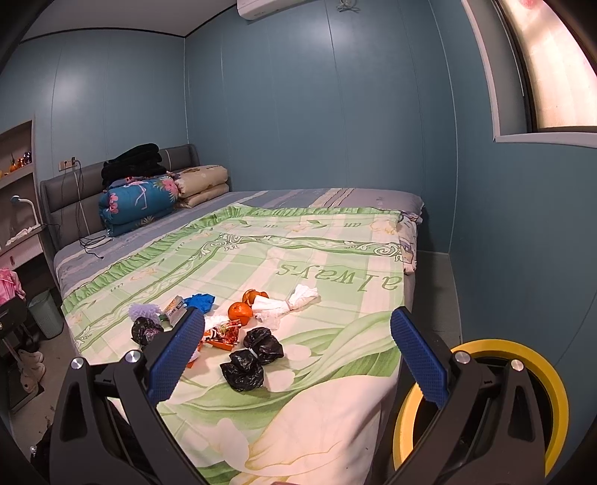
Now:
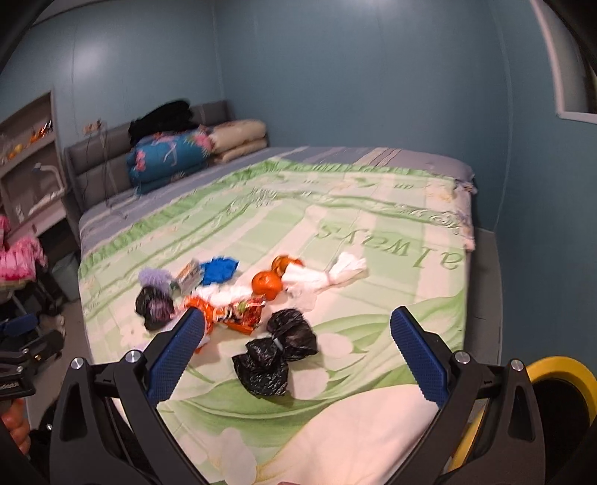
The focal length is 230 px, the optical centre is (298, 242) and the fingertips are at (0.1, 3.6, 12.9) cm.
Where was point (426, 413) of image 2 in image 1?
[375, 395]
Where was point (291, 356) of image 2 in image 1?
[265, 360]
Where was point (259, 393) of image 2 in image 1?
[243, 389]
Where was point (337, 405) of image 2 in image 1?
[304, 393]
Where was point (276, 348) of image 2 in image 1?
[252, 356]
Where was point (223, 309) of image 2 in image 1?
[208, 331]
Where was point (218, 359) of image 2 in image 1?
[207, 371]
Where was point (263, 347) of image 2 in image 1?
[243, 356]
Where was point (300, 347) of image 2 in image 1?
[271, 353]
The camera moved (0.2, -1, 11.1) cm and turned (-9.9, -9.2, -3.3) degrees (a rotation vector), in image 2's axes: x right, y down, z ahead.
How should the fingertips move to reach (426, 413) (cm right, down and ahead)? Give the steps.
Match in image 1: (375, 395)
Lens distortion: too large to triangulate
Depth ≈ 17.7 cm
Right of the camera ≈ 14.7 cm
Down from the camera ≈ 19.6 cm
From the fingertips = (right, down, depth) - fingertips = (14.7, 19.6, 17.7) - (0.1, 3.6, 12.9) = (14.6, 16.0, 4.8) cm
Between the fingers? no
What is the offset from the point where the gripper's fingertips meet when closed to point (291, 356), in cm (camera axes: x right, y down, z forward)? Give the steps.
Match in image 1: (265, 360)
Lens distortion: too large to triangulate
Depth ≈ 25.7 cm
Right of the camera ≈ -0.8 cm
Down from the camera ≈ 13.9 cm
From the fingertips = (right, down, depth) - fingertips = (-0.8, 13.9, 25.7) - (0.1, 3.6, 12.9) = (-0.9, 10.3, 12.8) cm
Between the fingers? no
